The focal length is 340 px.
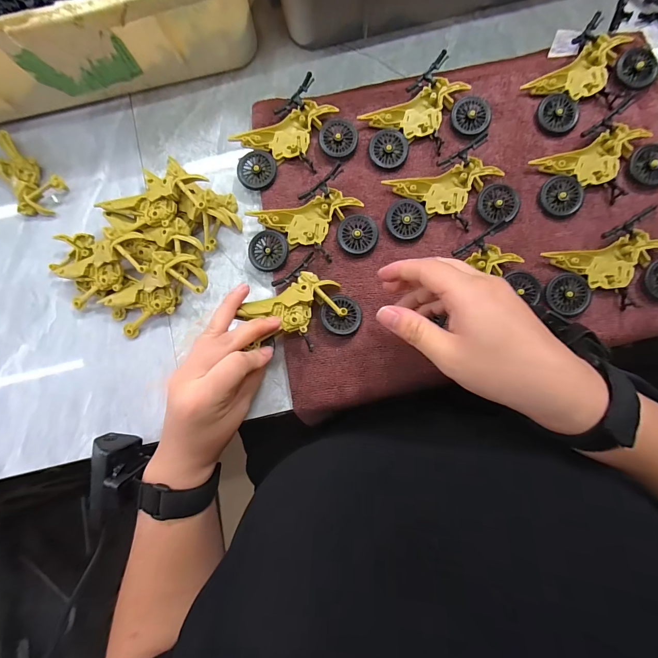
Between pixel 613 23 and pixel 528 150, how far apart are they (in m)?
0.161

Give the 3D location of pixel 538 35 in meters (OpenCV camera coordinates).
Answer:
(0.213, -0.298, 0.343)

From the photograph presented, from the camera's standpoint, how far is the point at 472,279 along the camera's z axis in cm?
20.2

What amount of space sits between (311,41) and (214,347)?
13.03 inches

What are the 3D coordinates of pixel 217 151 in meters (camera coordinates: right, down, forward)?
(-0.115, -0.182, 0.347)

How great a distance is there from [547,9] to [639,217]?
0.793 ft

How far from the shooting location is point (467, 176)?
12.41 inches

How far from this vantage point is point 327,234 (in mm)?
320

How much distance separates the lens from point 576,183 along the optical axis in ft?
1.013

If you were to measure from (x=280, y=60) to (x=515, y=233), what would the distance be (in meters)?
0.299

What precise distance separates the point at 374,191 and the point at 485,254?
0.119 metres

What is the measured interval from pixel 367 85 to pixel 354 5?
63 mm

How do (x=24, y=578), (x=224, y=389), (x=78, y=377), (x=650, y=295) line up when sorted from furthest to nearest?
(x=24, y=578), (x=78, y=377), (x=650, y=295), (x=224, y=389)

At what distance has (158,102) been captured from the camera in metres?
0.358

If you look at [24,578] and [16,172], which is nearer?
[16,172]

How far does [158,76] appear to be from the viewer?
342 millimetres

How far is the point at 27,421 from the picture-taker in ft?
1.060

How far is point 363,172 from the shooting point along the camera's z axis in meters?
0.330

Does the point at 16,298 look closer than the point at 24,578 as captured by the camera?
Yes

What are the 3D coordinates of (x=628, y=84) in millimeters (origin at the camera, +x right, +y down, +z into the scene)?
(282, -231, 319)

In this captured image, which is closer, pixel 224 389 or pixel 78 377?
pixel 224 389

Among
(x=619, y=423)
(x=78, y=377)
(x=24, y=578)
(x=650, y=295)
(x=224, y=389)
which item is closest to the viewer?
(x=619, y=423)

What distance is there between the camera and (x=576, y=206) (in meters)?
0.310
